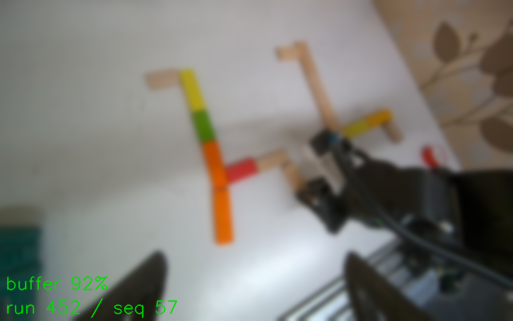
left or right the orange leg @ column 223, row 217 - Left.
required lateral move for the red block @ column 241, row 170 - Left.
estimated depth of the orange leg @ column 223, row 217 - 319 millimeters.
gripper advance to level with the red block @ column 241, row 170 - 240 millimeters.
